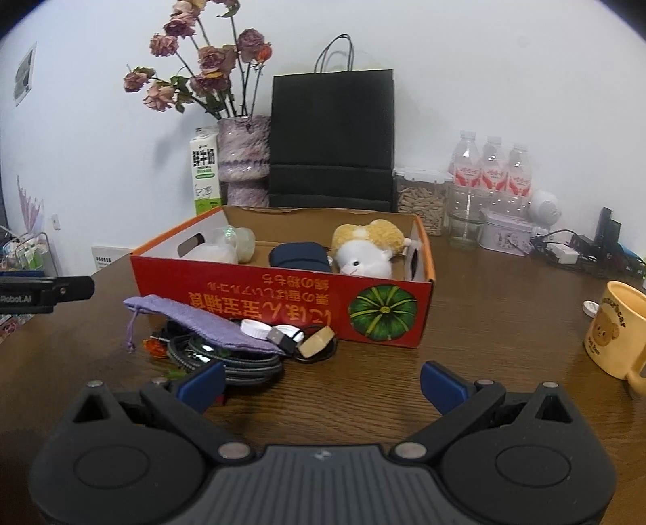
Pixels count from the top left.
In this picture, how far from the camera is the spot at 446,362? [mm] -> 254 millimeters
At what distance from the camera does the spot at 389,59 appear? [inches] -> 20.0 inches
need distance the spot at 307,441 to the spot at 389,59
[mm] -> 710 millimeters
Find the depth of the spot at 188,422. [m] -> 0.064 meters
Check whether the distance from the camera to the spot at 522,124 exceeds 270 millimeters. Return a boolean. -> true
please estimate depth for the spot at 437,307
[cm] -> 33.9 centimeters
